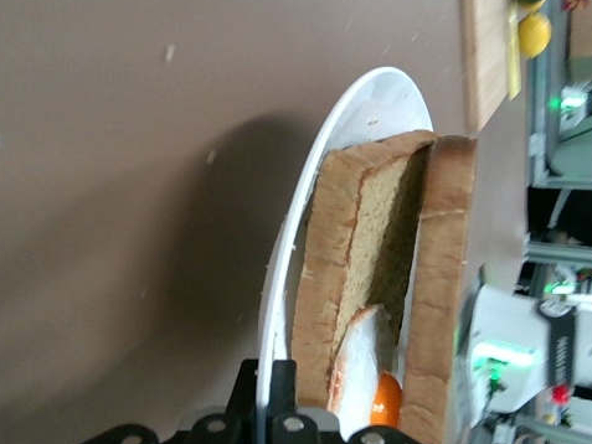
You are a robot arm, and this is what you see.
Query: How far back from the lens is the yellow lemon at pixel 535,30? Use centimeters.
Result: about 94.8 cm
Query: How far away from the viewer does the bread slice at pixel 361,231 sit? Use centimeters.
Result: about 17.5 cm
